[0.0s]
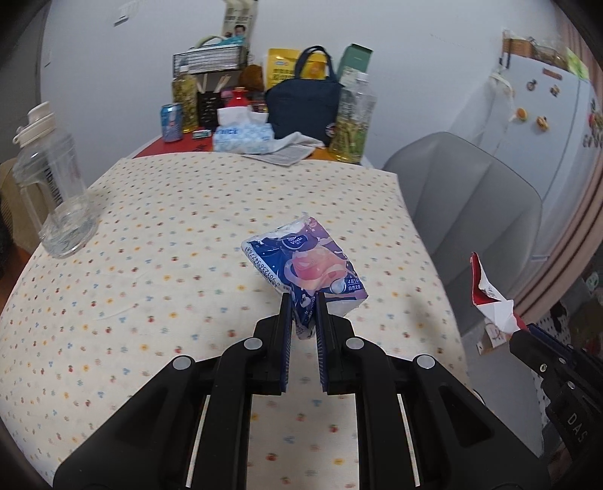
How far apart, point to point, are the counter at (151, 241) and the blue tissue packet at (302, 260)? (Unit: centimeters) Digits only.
24.3
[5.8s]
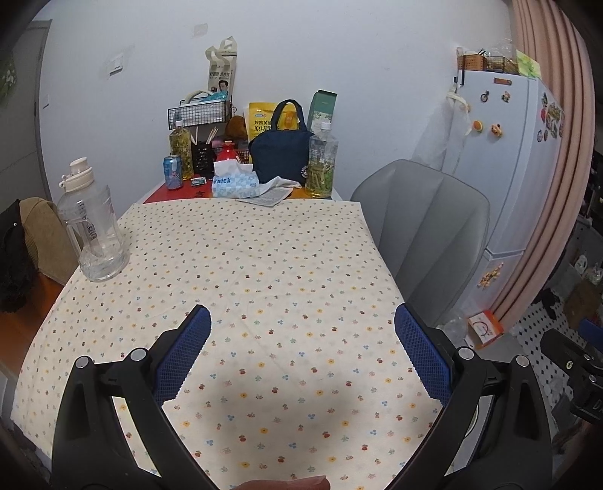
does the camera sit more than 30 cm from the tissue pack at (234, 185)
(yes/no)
yes
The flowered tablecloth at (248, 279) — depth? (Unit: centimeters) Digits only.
38.2
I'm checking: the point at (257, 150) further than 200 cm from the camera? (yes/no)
no
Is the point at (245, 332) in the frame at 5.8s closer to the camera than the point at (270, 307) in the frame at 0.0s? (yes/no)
no
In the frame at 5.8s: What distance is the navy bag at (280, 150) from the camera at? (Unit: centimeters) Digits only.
69.8
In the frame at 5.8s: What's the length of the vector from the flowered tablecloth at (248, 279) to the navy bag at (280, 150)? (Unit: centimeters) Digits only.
47.3
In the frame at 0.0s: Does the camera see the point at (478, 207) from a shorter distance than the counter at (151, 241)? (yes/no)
no
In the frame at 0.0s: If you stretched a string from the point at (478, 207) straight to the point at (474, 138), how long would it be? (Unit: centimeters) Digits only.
68.1
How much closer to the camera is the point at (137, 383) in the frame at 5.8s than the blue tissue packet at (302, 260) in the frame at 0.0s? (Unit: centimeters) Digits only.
8.4
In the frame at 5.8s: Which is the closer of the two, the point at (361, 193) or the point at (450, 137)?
point at (361, 193)
